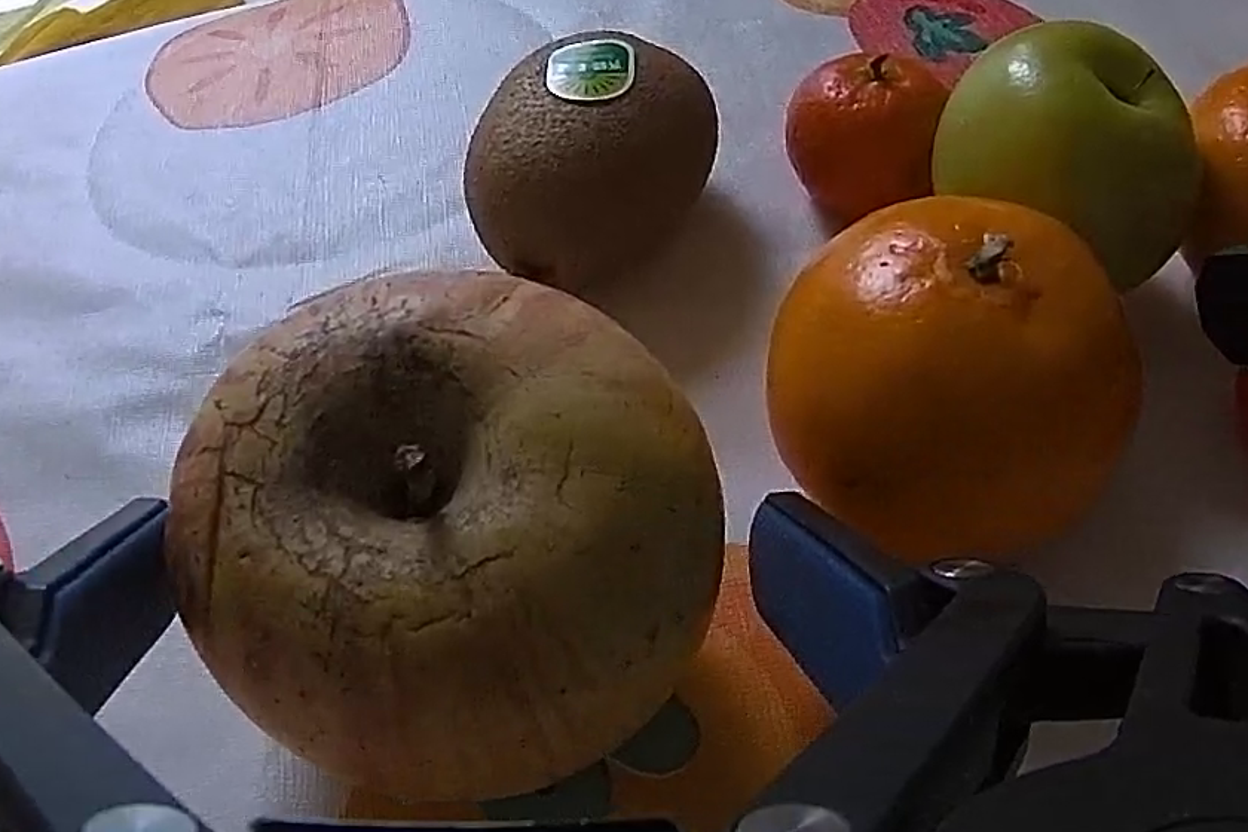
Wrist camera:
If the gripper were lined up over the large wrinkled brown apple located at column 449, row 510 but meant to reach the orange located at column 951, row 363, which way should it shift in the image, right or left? Right.
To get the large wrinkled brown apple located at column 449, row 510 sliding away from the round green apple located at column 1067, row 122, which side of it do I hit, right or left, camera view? Right.
